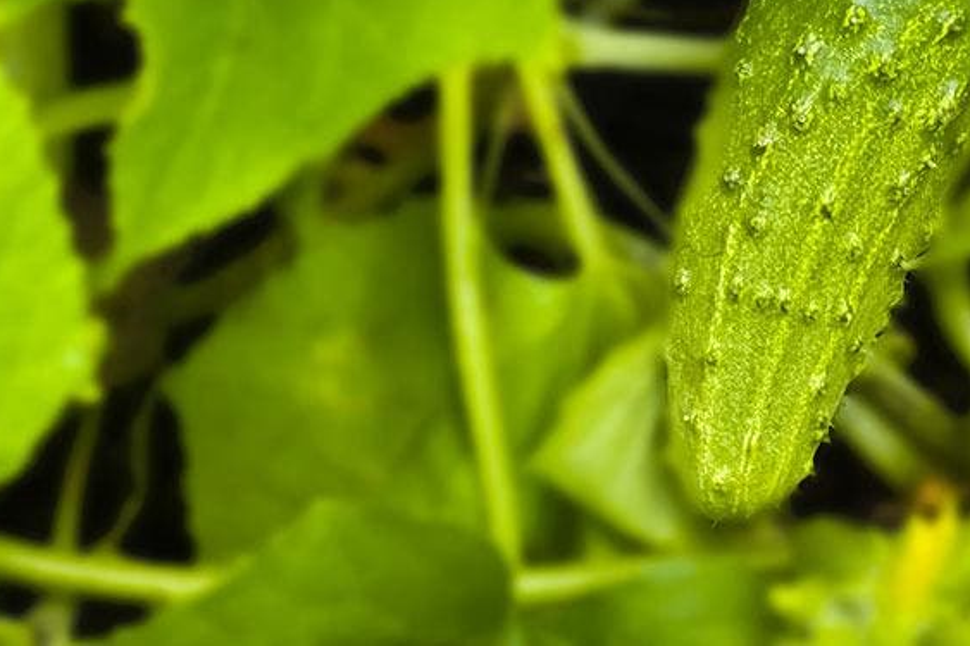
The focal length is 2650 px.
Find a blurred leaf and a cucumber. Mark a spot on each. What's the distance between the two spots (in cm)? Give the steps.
Blurred leaf: pixel (364, 378), depth: about 50.3 cm
Cucumber: pixel (848, 133), depth: about 34.2 cm
Offset in the image plane: about 8.7 cm
Depth offset = 50.3 - 34.2 = 16.1 cm
Straight-line distance = sqrt(offset in the image plane^2 + depth offset^2) = sqrt(8.7^2 + 16.1^2) = 18.3 cm
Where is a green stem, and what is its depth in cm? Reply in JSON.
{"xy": [474, 316], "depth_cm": 48.1}
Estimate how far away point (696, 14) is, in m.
0.52
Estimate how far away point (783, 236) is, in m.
0.34
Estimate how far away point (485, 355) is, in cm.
48.0
